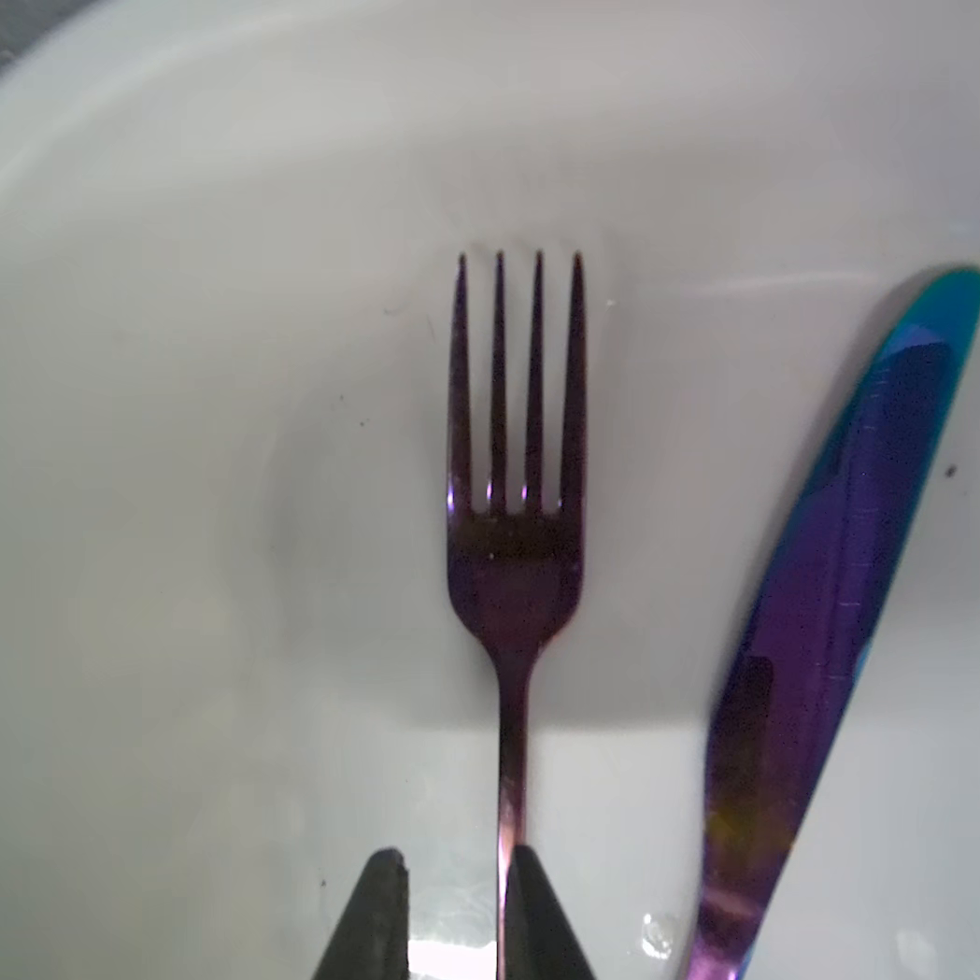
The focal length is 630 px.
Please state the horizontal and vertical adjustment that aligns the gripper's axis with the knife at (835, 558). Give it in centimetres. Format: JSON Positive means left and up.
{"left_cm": -6, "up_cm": 4}
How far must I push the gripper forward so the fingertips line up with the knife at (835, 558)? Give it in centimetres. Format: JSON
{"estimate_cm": 3}
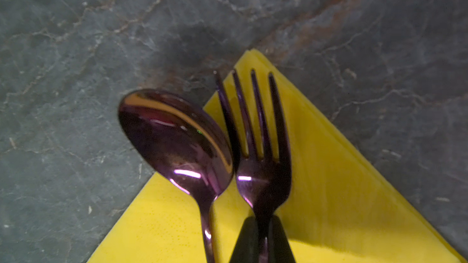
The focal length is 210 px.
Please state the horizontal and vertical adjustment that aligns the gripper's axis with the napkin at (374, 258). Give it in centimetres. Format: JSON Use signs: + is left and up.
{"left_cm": -5, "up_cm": 0}
